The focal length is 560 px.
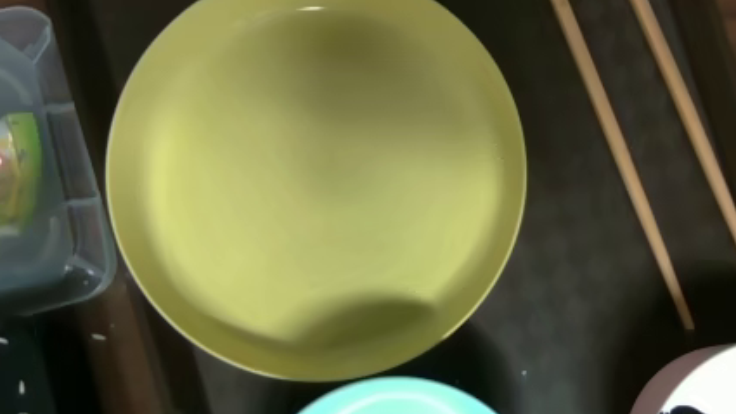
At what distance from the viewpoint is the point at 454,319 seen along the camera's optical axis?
0.244 m

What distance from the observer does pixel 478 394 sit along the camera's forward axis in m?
0.258

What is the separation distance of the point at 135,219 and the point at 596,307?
0.216 m

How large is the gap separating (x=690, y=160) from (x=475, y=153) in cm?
10.6

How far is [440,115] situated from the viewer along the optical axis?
265 mm

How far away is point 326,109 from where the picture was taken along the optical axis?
10.64 inches

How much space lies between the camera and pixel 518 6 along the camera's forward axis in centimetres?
27.2

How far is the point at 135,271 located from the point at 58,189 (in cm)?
5.7

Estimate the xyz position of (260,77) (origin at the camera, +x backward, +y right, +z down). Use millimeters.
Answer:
(-272, -49, -60)

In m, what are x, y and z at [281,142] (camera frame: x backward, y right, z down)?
(-0.271, -0.039, -0.030)

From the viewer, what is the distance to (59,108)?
27.4cm

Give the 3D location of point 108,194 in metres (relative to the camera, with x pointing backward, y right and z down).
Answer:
(-0.254, -0.111, -0.005)

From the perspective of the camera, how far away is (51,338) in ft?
0.870

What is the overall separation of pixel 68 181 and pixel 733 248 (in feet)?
1.033

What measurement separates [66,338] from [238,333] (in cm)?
7.9

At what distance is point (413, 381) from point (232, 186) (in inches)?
4.79

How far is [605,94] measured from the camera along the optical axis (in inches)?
10.44

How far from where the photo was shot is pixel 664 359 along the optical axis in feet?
0.829
